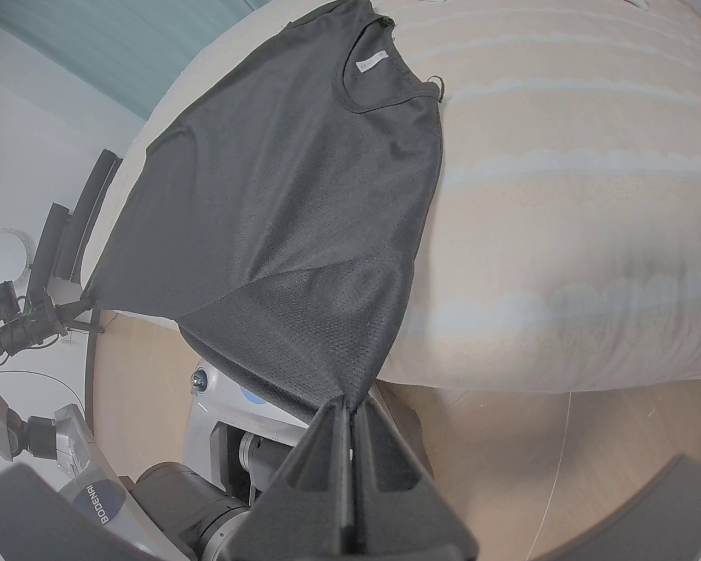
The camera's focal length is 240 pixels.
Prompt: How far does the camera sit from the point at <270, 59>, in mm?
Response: 275 millimeters

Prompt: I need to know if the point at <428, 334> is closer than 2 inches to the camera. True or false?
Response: false

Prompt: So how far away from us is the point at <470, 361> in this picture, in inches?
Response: 4.3 inches

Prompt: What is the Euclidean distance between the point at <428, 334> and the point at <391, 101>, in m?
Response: 0.168 meters

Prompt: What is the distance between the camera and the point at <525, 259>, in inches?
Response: 4.0 inches

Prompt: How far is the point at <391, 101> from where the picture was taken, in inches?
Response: 6.1 inches

